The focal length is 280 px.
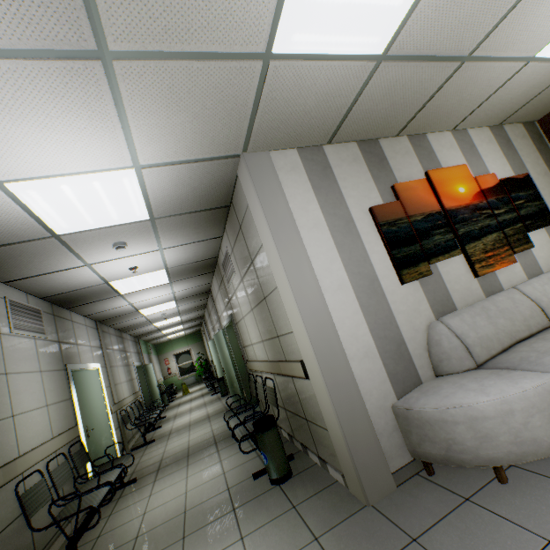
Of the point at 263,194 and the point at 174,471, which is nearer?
the point at 263,194

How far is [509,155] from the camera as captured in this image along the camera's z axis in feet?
13.5

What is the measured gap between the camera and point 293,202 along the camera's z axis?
2870 mm

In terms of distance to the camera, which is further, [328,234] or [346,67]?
[328,234]

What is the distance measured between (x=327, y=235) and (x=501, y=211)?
2506mm

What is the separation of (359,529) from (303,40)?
3455mm

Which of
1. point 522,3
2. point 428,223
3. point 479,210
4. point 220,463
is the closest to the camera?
point 522,3

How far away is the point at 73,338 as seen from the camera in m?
5.53

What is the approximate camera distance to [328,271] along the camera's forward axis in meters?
2.75

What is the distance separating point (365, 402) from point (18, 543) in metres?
3.66

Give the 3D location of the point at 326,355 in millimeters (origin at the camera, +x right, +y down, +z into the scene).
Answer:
(455, 711, 2474)

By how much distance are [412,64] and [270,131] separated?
134 cm

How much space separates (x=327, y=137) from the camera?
3.06 metres

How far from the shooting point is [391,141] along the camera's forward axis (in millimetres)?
3515

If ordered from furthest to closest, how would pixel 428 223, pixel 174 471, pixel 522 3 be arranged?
pixel 174 471 > pixel 428 223 > pixel 522 3

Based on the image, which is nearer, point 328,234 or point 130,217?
point 328,234

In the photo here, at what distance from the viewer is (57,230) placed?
3.02 meters

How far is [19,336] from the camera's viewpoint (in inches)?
149

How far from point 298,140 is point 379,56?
957mm

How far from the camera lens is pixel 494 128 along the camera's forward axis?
419cm

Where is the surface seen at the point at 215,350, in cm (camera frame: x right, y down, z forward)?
(-222, 282, 1053)

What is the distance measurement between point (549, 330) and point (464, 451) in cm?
175

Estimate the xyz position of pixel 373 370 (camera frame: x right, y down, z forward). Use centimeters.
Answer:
(91, 88, 258)
